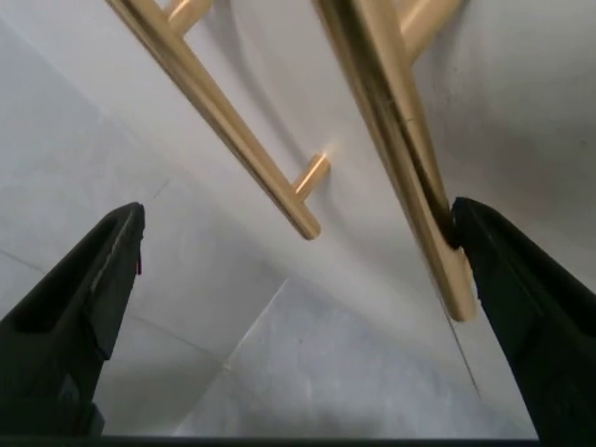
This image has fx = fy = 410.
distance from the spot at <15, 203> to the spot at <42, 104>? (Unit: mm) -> Around 120 mm.
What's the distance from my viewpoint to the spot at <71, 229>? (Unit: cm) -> Around 50.9 cm.
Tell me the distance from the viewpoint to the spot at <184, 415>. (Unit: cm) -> Around 96.9 cm.
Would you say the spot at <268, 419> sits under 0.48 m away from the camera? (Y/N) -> N.
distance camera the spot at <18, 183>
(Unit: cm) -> Around 45.0 cm.
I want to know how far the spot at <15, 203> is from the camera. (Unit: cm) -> Around 45.5 cm.
